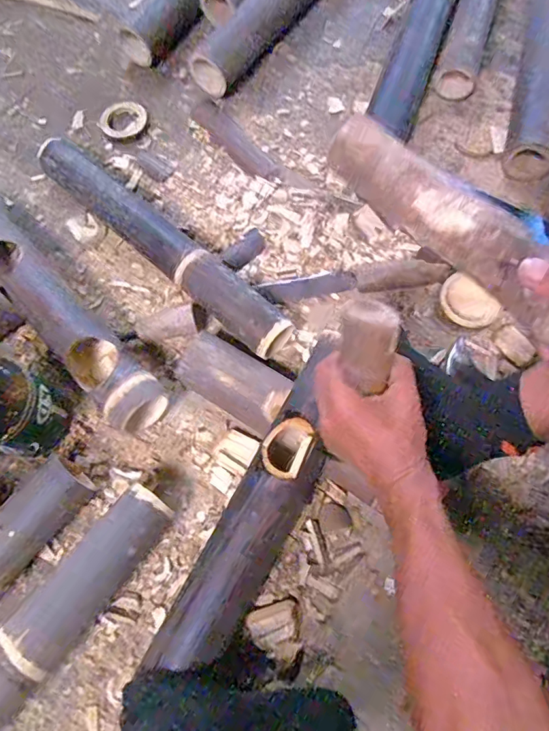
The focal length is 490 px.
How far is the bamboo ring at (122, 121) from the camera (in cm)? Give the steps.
Edge pixels: (98, 121), (148, 121)
Physical size ≈ 8.4 cm
Size in pixels = 148 − 98 = 50 px
Depth = focal length × physical size / size in pixels = 490 × 8.4 / 50 = 82.3 cm
